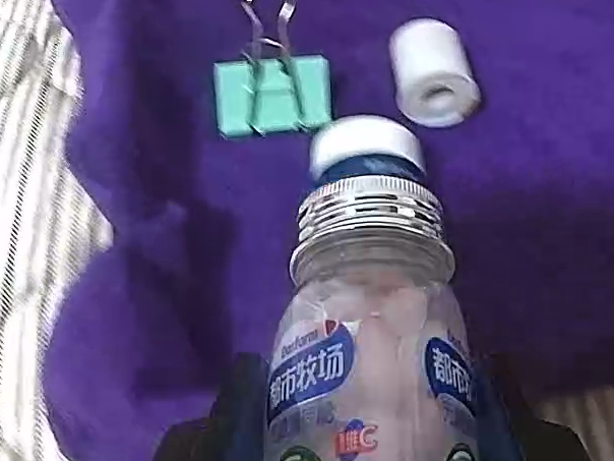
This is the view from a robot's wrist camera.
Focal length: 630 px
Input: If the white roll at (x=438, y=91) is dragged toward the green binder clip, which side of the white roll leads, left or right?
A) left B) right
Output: A
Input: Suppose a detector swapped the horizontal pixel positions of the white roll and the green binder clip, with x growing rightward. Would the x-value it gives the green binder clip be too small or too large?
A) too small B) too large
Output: B
